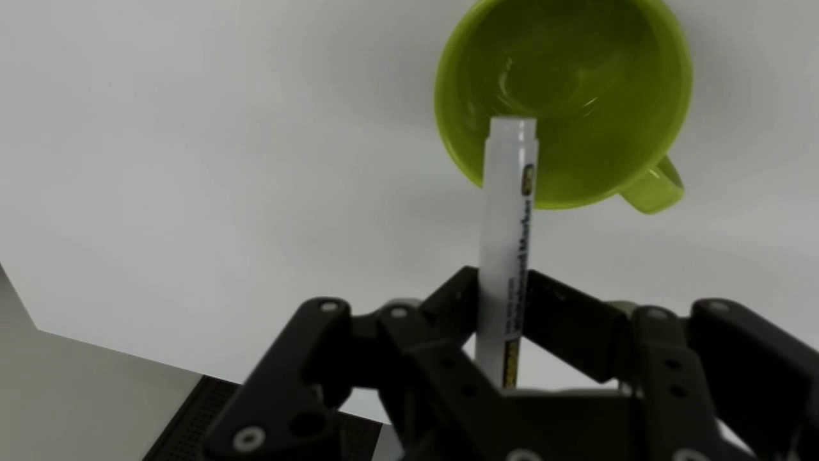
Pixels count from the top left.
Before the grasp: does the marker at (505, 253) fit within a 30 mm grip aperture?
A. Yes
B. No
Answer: A
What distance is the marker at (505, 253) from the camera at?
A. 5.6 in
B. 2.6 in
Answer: A
